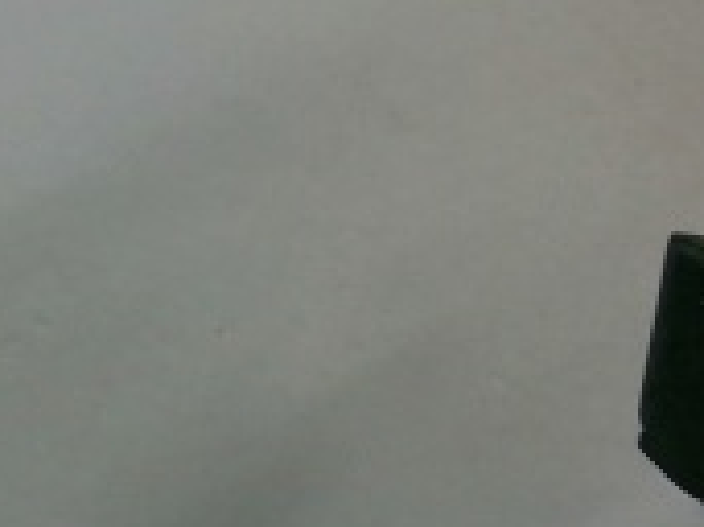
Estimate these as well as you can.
How long would a straight line from the surface at column 549, row 257 to the surface at column 261, row 232 be?
(A) 0.110m (B) 0.028m (C) 0.056m
(C)
Find the distance between the surface at column 335, row 487 and the camera.
(A) 0.072m (B) 0.033m (C) 0.158m
(C)
I'd like the distance from the camera to the surface at column 397, row 290.
(A) 0.083m (B) 0.018m (C) 0.176m (D) 0.039m
(C)
Find the distance between the surface at column 516, row 212 and the camera.
(A) 0.131m (B) 0.065m (C) 0.187m (D) 0.092m
(C)
The surface at column 380, row 18 is further than the surface at column 619, row 438 by how much?
(A) 0.087m (B) 0.040m (C) 0.189m (D) 0.019m
(B)
How far away from the viewer does the surface at column 261, row 232 sit?
(A) 0.099m (B) 0.326m (C) 0.180m
(C)
